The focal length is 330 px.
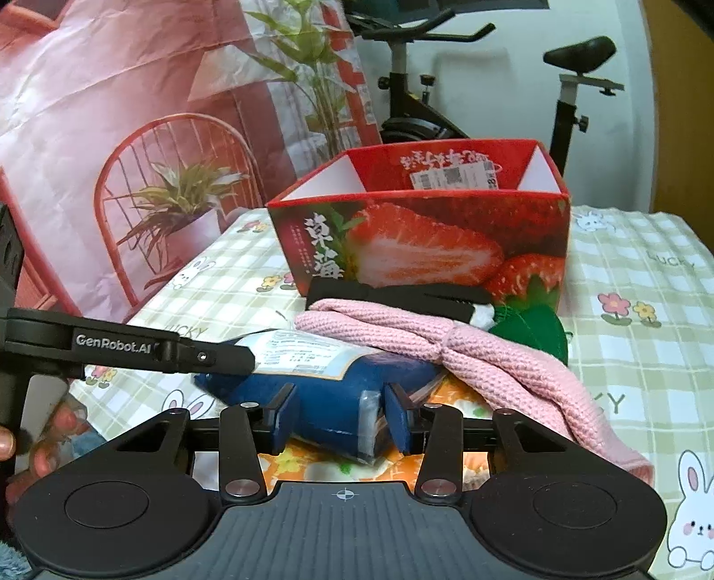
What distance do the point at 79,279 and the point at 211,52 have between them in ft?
1.928

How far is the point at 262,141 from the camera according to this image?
0.755 metres

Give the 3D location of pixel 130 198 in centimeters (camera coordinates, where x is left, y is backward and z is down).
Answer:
(43.5, -55.9, -23.4)

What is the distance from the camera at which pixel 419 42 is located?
3.349ft

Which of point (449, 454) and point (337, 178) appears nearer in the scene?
point (449, 454)

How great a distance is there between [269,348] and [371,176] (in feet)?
1.360

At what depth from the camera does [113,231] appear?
0.552m

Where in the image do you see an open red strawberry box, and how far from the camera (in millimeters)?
(424, 232), 292 millimeters

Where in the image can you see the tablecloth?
(647, 335)

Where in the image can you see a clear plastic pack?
(339,393)

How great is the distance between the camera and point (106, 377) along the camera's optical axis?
0.402 meters

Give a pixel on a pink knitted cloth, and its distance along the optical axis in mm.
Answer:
(469, 357), 196 mm

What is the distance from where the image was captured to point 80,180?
464 millimetres

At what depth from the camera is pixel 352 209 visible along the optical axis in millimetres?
309

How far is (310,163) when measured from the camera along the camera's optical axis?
88.7 centimetres

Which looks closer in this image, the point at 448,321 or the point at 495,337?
the point at 495,337

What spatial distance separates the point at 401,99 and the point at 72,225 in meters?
1.077

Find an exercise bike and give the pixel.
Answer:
(427, 83)

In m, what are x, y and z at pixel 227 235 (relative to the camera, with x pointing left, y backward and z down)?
(0.250, -0.690, -0.169)

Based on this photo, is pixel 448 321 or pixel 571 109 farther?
pixel 571 109

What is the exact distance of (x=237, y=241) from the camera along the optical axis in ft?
2.105

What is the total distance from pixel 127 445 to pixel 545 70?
4.605 feet
